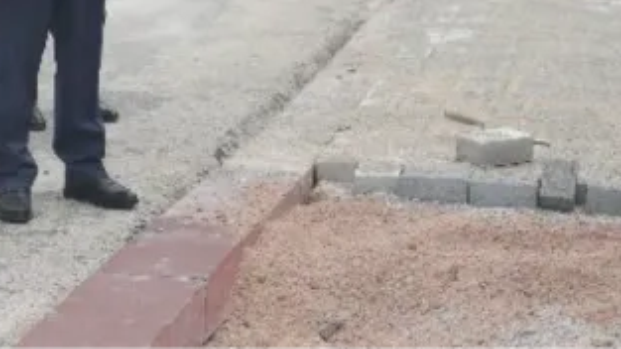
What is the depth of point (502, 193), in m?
6.73
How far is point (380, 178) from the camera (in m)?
6.91
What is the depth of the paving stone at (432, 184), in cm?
679.7
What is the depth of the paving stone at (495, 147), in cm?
706.6
